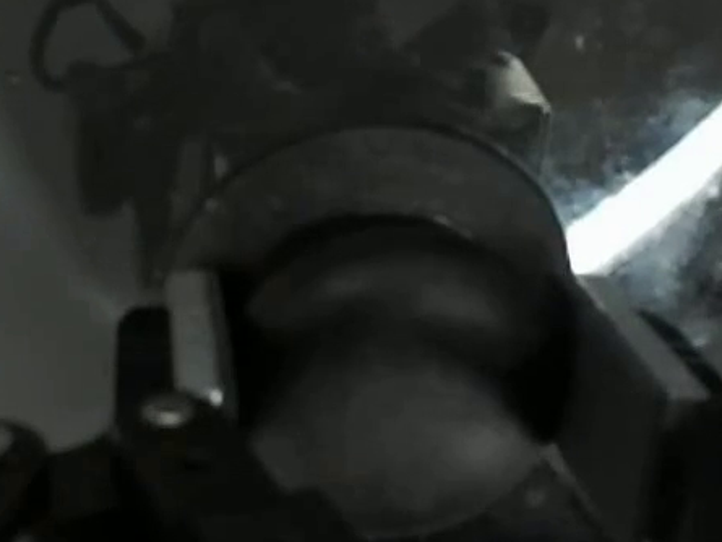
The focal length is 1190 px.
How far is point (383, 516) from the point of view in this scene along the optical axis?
0.150m

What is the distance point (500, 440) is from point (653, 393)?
0.063ft

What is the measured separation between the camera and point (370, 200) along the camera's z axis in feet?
0.508

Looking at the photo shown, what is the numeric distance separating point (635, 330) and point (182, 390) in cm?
5.9

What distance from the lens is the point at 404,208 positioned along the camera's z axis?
155mm

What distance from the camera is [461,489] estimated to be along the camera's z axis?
151 mm

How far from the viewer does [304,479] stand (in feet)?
0.495

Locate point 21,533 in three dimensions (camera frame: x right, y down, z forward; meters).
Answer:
(-0.031, 0.024, 0.106)

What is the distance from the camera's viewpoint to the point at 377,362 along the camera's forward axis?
147 millimetres

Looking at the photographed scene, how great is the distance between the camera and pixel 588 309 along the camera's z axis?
16.2 cm

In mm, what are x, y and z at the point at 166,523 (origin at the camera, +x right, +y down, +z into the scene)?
(-18, 23, 109)

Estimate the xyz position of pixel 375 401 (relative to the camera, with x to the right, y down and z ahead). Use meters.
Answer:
(0.001, 0.016, 0.147)

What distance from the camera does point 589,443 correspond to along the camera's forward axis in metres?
0.159

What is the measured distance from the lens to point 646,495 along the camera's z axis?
0.474 ft
